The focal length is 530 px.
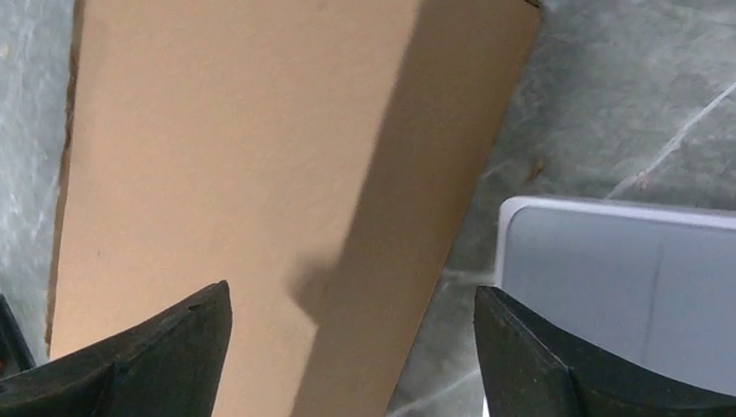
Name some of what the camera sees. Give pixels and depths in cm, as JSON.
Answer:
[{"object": "white case", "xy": [638, 293], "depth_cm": 13.1}, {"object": "paper box", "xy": [250, 159], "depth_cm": 17.0}]

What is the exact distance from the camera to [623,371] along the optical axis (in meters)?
0.080

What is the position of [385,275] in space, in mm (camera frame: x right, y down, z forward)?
(6, 21, 166)

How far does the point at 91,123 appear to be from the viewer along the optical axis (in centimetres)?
24.1

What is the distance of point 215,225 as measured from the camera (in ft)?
0.601

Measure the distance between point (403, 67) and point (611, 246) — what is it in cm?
7.0

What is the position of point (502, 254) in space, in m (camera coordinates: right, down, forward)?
(0.040, 0.014, 0.155)

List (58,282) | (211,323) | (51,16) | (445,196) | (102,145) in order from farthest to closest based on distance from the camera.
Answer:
(51,16) → (58,282) → (102,145) → (445,196) → (211,323)

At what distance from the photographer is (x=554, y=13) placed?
0.535 feet

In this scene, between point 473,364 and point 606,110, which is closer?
point 606,110

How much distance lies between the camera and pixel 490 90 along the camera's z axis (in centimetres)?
16.2

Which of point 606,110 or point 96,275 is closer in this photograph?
point 606,110

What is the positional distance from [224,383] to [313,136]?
0.094 metres

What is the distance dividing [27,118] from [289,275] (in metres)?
0.435

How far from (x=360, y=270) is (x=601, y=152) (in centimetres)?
8.0

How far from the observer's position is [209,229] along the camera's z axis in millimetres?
186

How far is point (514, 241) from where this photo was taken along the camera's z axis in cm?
15.2

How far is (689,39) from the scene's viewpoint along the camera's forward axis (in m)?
0.140
